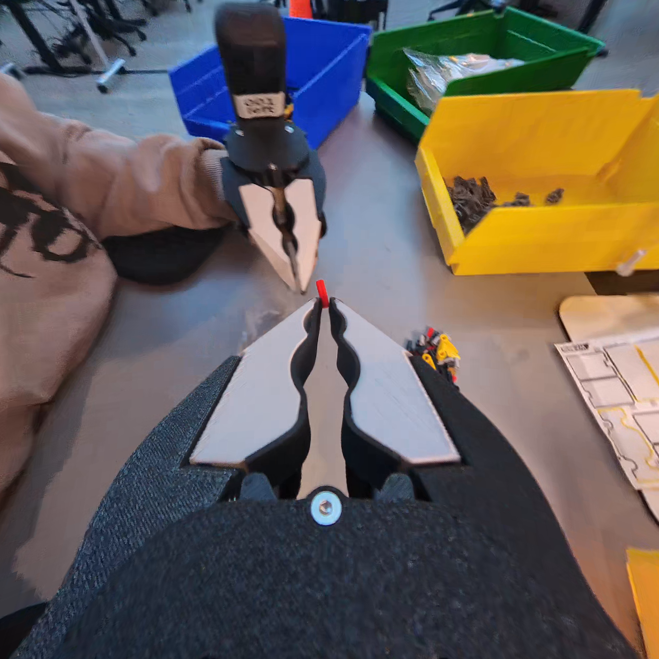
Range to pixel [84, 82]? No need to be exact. 230 centimetres
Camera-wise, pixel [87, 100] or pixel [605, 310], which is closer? Pixel [605, 310]
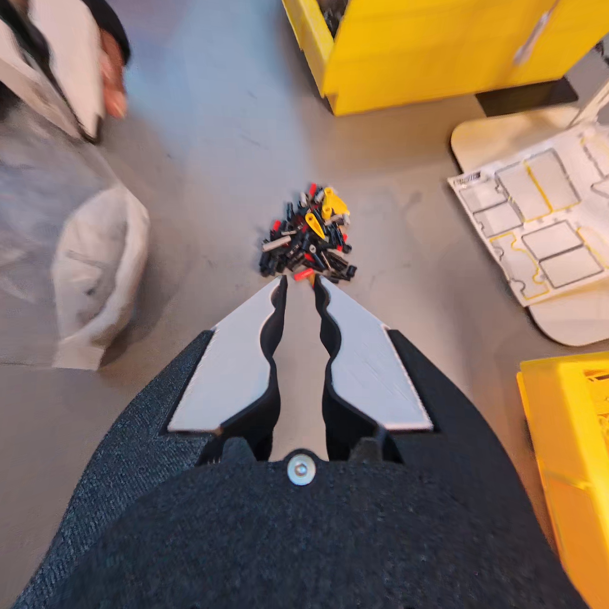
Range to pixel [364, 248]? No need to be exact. 22 centimetres
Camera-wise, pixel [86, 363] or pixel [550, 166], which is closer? Pixel [86, 363]
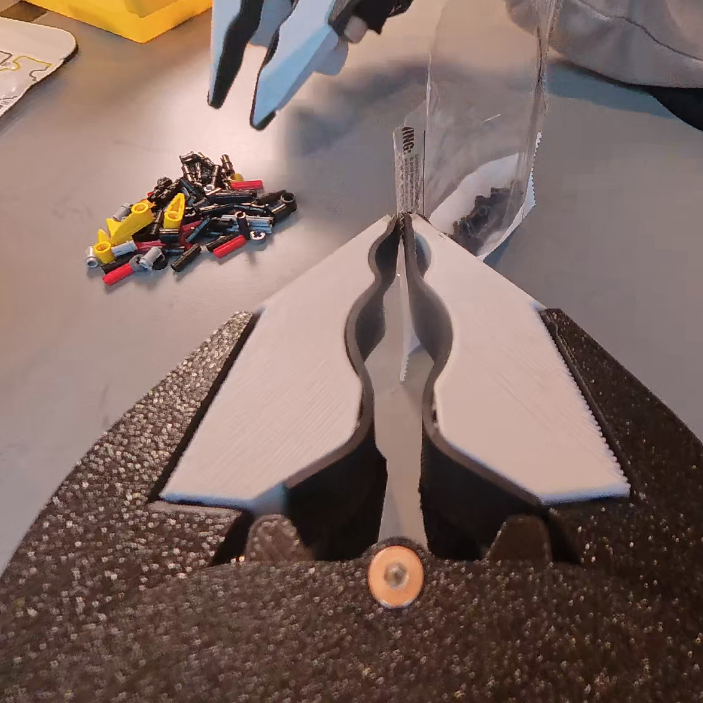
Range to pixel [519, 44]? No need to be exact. 13 centimetres
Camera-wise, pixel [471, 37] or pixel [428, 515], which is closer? Pixel [471, 37]
